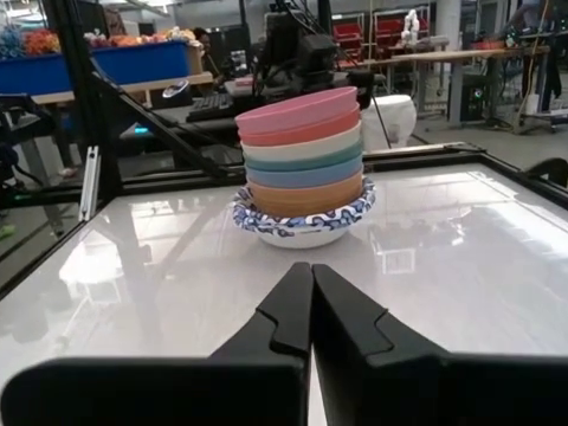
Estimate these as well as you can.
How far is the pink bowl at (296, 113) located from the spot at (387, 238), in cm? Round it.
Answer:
approximately 22 cm
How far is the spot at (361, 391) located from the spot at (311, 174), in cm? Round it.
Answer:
approximately 41 cm
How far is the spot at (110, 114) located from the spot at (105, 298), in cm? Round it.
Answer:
approximately 40 cm
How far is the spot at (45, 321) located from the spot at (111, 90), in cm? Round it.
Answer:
approximately 45 cm
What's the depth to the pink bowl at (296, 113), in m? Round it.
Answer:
approximately 0.44 m
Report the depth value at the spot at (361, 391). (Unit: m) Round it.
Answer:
approximately 0.06 m
